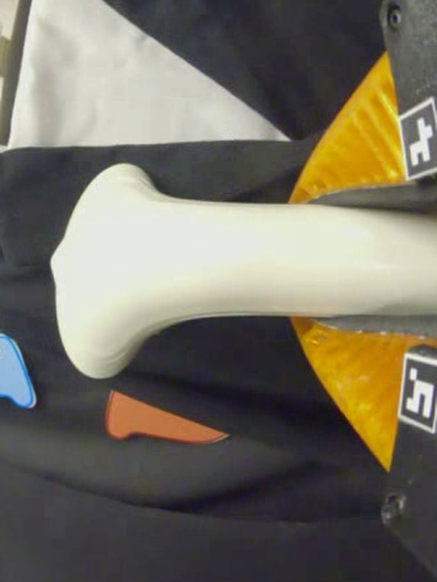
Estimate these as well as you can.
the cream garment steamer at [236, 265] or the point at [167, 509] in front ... the cream garment steamer at [236, 265]
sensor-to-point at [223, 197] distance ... 19 cm
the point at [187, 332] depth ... 22 cm
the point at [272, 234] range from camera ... 12 cm
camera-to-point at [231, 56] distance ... 18 cm
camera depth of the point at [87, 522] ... 59 cm
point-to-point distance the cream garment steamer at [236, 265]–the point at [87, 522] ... 65 cm
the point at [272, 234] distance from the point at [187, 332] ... 12 cm
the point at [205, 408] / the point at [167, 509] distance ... 50 cm
